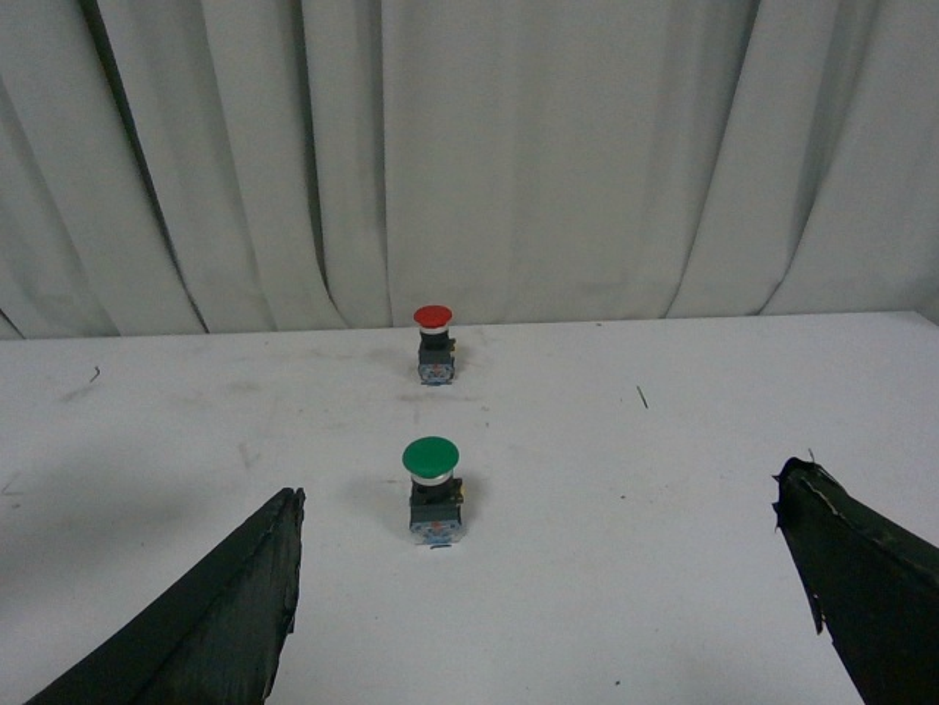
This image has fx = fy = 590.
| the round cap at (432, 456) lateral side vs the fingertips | left |
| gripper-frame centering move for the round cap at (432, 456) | left by 1 in; down by 7 in |
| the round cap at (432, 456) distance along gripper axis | 9 in |
